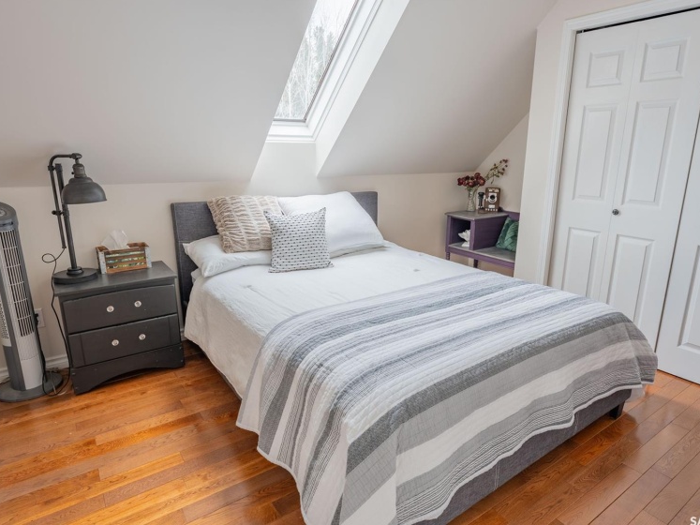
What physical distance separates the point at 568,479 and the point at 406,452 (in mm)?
893

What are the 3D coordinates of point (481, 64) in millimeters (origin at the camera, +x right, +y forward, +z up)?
(878, 2927, 1324)

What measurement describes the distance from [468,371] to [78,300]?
198 centimetres

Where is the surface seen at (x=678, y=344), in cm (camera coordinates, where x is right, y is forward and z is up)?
(192, 251, -48)

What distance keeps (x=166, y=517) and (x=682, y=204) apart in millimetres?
2880

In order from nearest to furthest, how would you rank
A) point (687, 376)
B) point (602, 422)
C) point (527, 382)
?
point (527, 382), point (602, 422), point (687, 376)

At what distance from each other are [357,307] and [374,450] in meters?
0.79

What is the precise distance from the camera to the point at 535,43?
2.91 m

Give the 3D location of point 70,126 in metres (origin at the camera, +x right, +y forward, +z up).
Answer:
(-1.37, 2.25, 0.67)

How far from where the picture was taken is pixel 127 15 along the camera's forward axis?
183cm

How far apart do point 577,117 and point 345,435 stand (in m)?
2.51

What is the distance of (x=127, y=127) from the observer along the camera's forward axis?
7.78ft

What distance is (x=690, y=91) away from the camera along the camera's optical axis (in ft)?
7.44

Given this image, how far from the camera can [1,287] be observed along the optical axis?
2.25 m

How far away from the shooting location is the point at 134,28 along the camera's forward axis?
189 cm

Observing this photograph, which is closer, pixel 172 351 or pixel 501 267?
pixel 172 351

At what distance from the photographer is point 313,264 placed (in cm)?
264

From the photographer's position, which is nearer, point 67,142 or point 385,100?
point 67,142

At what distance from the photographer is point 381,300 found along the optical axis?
6.80ft

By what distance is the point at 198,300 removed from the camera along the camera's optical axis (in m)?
2.57

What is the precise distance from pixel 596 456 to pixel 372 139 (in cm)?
236

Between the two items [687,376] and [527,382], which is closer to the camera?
[527,382]

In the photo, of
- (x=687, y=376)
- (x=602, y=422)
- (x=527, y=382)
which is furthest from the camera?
(x=687, y=376)
